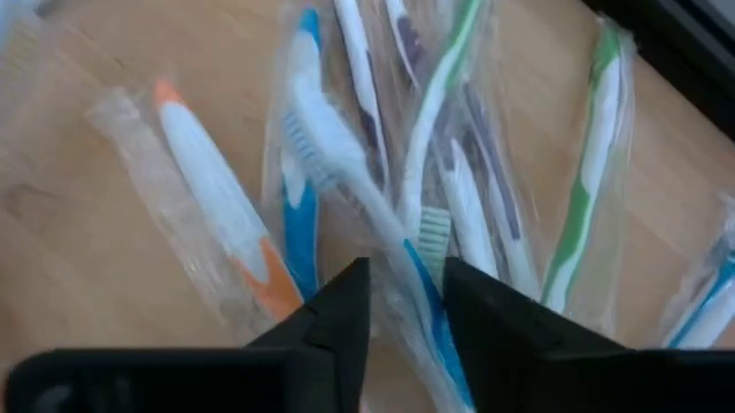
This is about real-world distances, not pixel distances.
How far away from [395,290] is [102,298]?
0.290ft

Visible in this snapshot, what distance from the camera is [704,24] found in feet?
0.494

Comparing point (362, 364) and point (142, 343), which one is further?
point (142, 343)

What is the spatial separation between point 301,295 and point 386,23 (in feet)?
0.316

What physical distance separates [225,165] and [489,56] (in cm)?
10.7

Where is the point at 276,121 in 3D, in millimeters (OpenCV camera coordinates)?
(-32, -29, 125)

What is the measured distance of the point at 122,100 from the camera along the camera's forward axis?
11.8 cm

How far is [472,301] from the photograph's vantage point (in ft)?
0.265

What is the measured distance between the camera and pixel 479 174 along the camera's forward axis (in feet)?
0.411

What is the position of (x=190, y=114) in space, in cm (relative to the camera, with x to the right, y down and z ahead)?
(-5.7, -3.0, 11.7)

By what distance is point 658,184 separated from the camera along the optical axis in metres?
0.148

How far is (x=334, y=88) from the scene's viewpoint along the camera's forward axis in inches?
4.91

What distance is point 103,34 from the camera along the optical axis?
0.392 ft

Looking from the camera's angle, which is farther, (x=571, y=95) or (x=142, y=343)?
(x=571, y=95)

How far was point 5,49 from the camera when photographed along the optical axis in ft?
0.371

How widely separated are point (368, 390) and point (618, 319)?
0.314ft
